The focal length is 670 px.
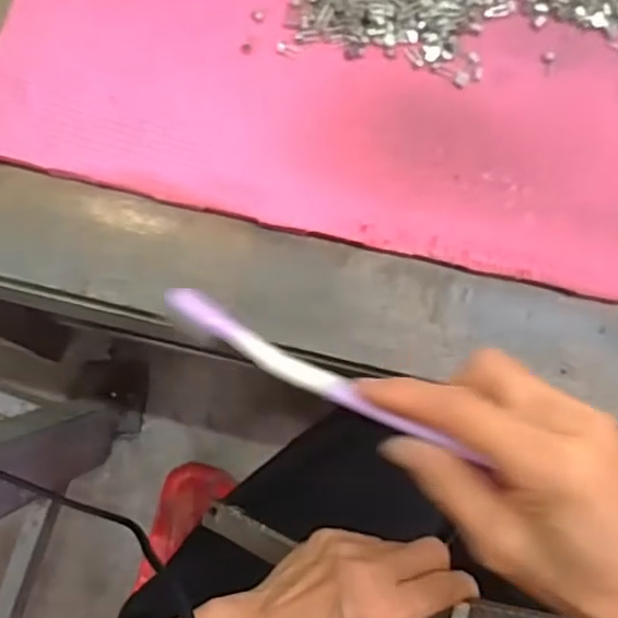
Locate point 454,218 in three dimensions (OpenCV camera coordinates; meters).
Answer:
(0.073, -0.045, 0.366)

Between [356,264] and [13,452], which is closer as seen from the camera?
[356,264]

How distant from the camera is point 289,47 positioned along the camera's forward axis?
14.58 inches

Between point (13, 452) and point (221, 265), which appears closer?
point (221, 265)

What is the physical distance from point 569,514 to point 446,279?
15.7 centimetres

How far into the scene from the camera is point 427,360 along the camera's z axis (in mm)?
361

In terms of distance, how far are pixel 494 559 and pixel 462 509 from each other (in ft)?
0.071

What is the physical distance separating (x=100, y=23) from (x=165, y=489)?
0.733 metres

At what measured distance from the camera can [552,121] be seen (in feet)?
1.251

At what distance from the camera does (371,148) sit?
368 mm

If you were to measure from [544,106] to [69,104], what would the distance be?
247 millimetres

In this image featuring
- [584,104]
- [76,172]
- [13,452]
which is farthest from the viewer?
[13,452]

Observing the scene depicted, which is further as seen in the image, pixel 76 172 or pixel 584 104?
pixel 584 104

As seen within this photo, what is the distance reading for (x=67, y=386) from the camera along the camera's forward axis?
1.017 m

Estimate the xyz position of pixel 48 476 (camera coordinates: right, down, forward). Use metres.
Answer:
(-0.318, 0.205, 0.777)

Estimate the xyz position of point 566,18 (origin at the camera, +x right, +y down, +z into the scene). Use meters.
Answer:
(0.132, -0.149, 0.390)

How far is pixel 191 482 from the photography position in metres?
0.955

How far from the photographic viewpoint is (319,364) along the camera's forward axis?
0.310m

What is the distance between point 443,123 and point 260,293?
13.0cm

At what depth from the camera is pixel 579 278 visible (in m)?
0.367

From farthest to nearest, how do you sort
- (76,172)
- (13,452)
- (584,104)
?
(13,452) → (584,104) → (76,172)

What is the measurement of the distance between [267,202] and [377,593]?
0.207 m

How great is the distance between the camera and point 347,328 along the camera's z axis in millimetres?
361
